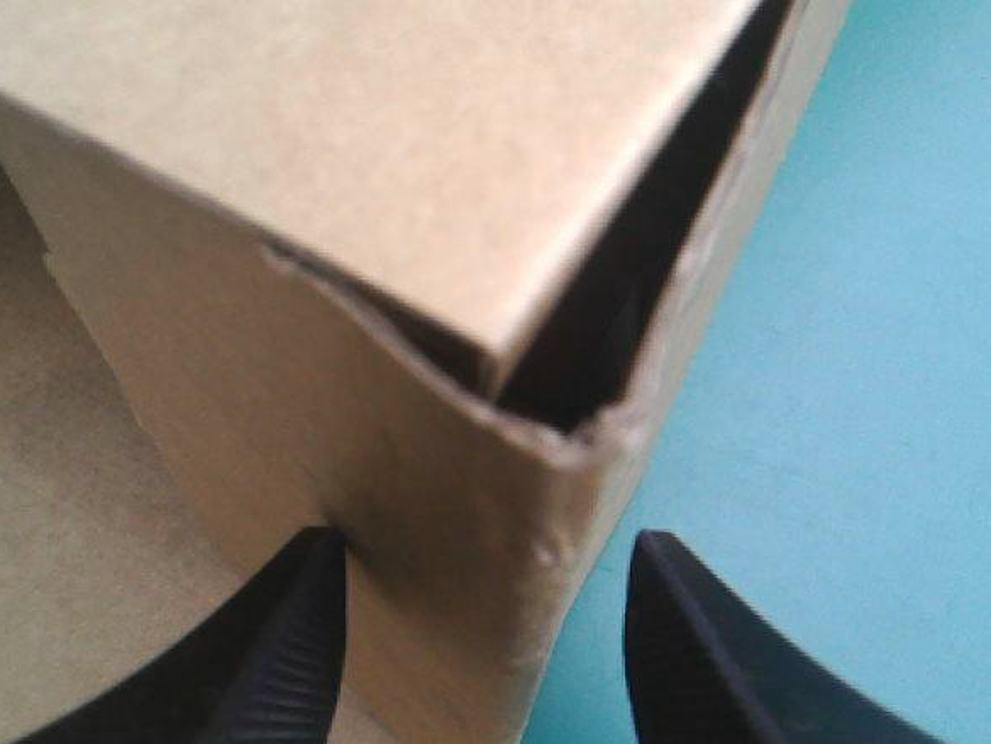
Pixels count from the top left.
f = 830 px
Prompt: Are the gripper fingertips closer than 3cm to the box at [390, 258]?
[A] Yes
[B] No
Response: B

